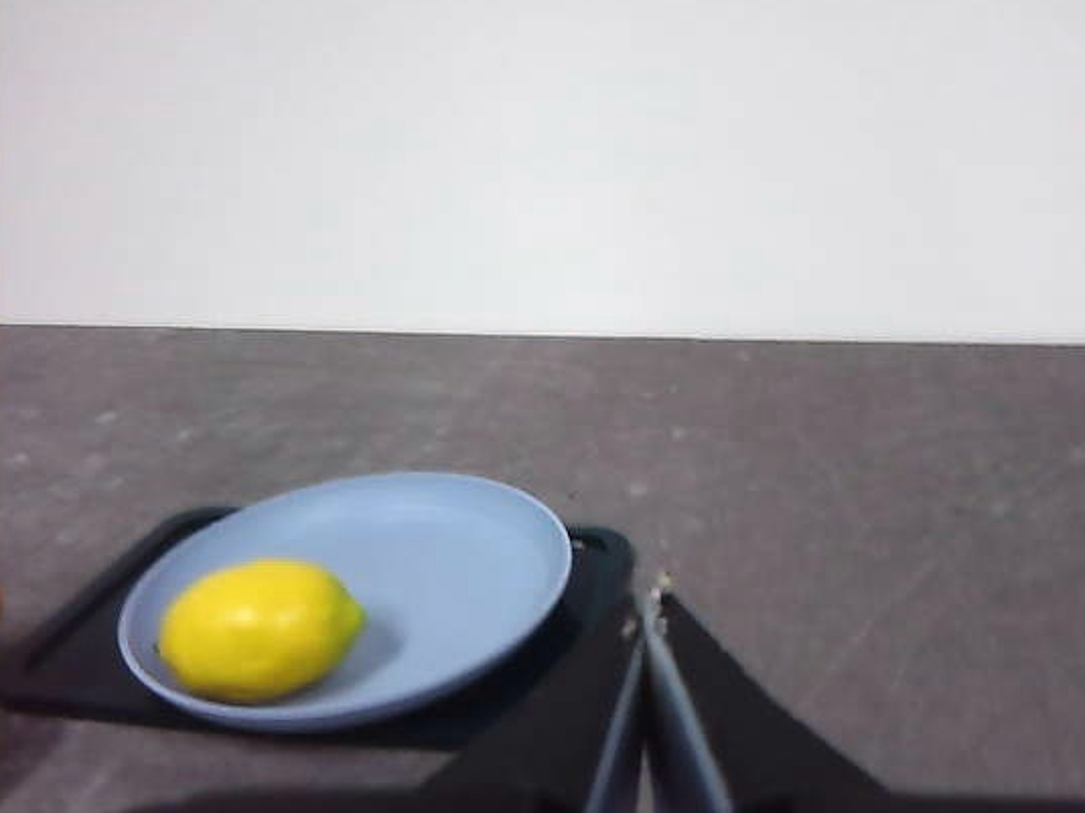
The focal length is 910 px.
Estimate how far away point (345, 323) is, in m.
0.856
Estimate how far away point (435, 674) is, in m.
0.395
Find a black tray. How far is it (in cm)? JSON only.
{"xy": [69, 670], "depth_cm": 41.5}
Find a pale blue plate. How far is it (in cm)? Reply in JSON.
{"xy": [453, 562], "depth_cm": 47.1}
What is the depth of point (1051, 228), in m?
0.730
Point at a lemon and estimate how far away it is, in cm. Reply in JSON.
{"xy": [254, 633], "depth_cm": 36.1}
